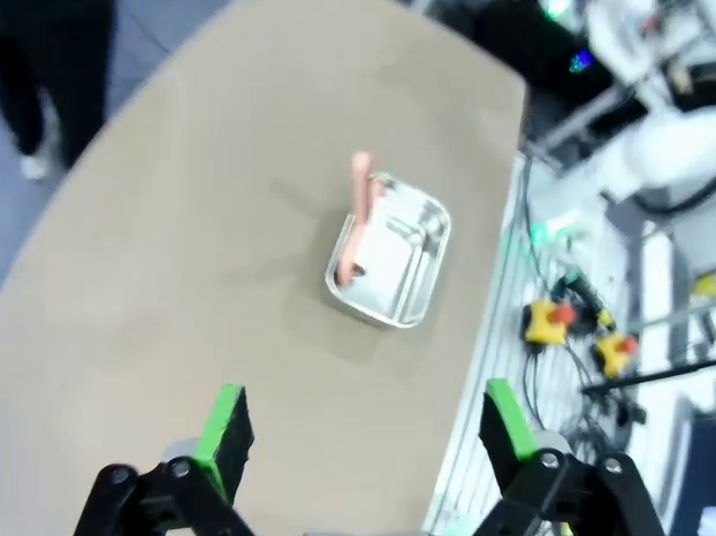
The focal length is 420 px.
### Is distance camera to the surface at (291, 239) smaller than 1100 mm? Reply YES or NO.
YES

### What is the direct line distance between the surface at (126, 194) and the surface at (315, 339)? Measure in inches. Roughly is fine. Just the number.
12

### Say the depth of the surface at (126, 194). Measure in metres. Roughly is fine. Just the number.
0.46

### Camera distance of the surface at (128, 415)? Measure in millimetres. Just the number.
386

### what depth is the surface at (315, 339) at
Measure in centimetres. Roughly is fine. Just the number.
49

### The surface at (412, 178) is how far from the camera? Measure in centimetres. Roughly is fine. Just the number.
62

